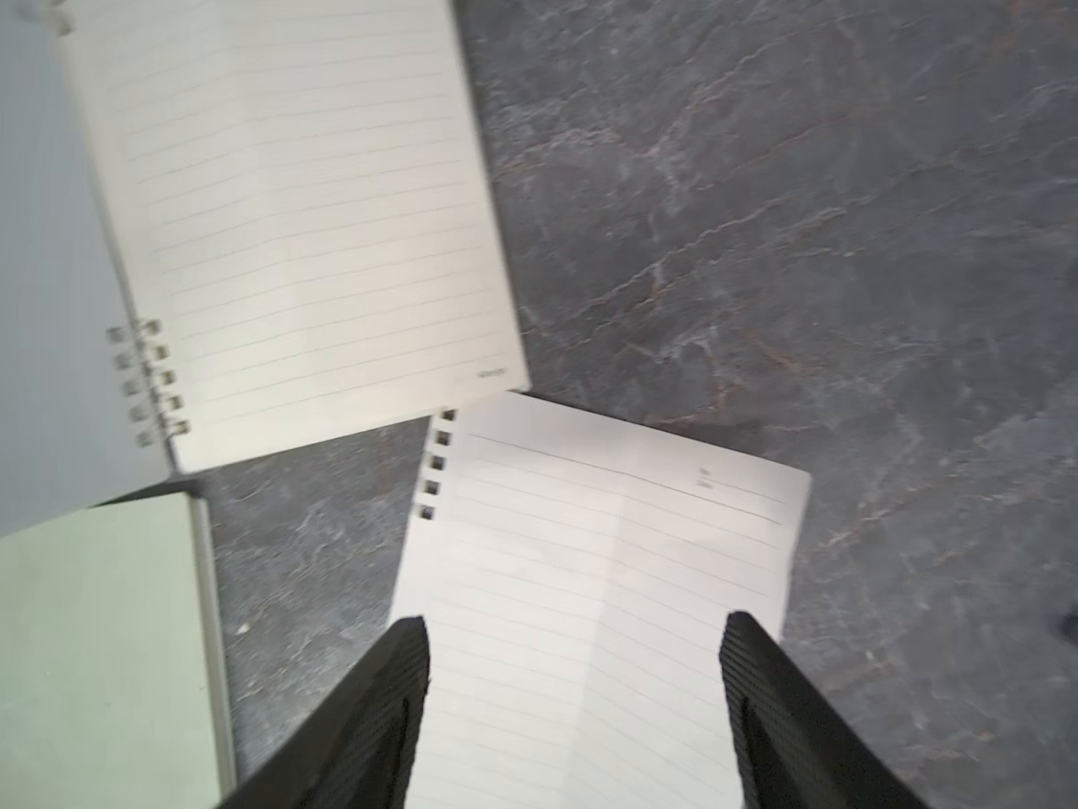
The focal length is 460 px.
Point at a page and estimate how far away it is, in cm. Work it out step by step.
Location: (282, 120)
Opposite edges: (117, 238), (480, 152)
Size in pixels = sqrt((480 - 117)^2 + (238 - 152)^2) = 373 px
Actual size: about 16.2 cm
Distance from the camera = focal length * actual size / size in pixels = 460 * 16.2 / 373 = 20.0 cm
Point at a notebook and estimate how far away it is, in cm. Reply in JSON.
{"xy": [595, 534], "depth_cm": 18.4}
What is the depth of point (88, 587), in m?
0.189
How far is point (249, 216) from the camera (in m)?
0.196
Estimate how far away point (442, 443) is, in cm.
18.8
